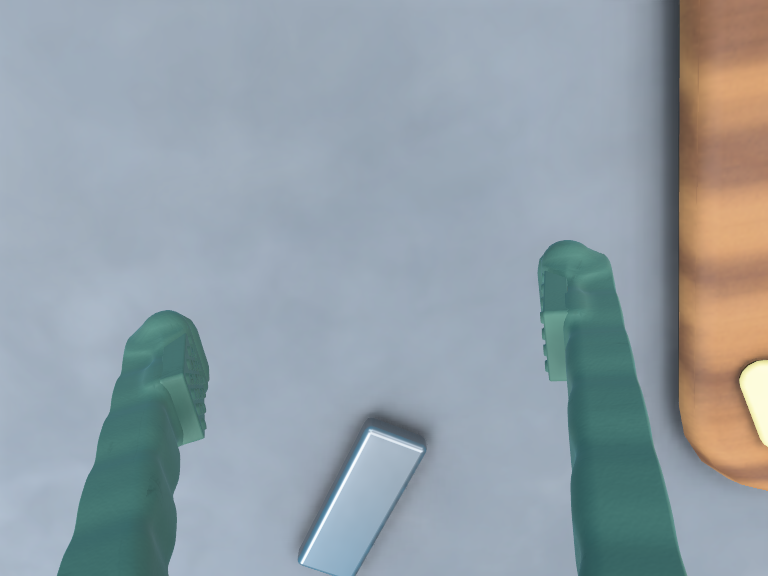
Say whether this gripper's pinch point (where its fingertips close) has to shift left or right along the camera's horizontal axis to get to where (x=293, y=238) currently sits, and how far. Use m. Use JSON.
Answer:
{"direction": "left", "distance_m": 0.029}

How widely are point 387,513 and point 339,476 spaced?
0.03m

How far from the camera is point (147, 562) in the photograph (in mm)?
86

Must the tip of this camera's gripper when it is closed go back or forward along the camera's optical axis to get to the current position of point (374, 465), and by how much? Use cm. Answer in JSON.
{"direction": "forward", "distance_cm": 7.2}

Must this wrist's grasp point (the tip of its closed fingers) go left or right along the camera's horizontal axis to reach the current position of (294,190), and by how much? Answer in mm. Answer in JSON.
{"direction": "left", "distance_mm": 28}

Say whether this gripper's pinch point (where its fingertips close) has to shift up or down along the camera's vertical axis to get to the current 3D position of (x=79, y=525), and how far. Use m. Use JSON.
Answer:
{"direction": "down", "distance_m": 0.030}

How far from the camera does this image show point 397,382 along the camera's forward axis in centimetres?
24.3

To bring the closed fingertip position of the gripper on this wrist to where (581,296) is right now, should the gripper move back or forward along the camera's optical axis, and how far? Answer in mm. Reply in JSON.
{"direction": "back", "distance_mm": 36}

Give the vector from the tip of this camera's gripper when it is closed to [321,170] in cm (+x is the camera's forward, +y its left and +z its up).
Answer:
(3.8, 1.8, 4.9)

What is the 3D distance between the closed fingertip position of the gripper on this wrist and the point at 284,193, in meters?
0.07

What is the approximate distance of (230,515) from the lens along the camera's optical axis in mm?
266

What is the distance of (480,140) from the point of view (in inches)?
8.22

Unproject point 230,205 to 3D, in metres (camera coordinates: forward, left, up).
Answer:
(0.215, 0.056, 0.030)

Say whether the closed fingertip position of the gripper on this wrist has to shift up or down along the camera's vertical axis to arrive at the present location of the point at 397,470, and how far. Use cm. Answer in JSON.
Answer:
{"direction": "down", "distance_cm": 6.8}

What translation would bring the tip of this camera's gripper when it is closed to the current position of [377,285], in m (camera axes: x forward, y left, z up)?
(0.054, -0.002, 0.008)

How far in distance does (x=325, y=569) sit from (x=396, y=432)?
7.6 centimetres

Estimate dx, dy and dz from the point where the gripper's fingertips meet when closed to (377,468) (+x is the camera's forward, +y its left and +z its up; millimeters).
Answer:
(73, -2, -67)

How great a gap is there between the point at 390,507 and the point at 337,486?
0.081 ft

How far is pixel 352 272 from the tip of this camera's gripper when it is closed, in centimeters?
5.5

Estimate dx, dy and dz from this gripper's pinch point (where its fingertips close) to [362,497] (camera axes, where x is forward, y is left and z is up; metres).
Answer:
(0.078, 0.005, -0.081)
